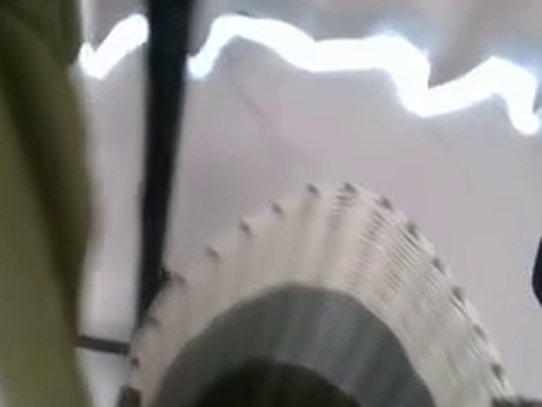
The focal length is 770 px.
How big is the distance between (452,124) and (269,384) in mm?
642

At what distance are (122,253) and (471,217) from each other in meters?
0.571

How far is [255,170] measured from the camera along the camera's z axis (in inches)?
49.86

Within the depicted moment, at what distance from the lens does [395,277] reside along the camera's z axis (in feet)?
2.539

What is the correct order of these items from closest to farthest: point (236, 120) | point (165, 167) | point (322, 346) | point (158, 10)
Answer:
point (158, 10) < point (165, 167) < point (322, 346) < point (236, 120)

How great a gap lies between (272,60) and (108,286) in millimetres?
515

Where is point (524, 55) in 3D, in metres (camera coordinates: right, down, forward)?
(0.431, -0.252, 1.385)

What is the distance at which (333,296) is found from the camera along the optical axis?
842 mm

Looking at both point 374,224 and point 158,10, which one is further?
point 374,224

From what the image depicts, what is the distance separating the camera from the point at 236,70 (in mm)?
1363

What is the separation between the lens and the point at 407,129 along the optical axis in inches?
53.53

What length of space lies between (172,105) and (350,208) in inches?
10.51

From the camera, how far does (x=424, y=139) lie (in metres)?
1.357

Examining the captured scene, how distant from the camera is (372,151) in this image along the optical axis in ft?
4.346

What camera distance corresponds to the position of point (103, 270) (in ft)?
3.748

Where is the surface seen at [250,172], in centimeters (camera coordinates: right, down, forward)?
(-3.6, -4.8, 126.5)

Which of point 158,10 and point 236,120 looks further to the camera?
point 236,120

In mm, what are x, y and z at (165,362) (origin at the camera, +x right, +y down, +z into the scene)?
(-104, 155, 732)

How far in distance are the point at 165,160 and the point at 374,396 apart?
19.04 inches

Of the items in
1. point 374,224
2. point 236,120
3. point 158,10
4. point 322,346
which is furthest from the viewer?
point 236,120

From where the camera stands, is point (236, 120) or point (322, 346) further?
point (236, 120)

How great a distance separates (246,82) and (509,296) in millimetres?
560

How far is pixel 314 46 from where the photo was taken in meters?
1.424
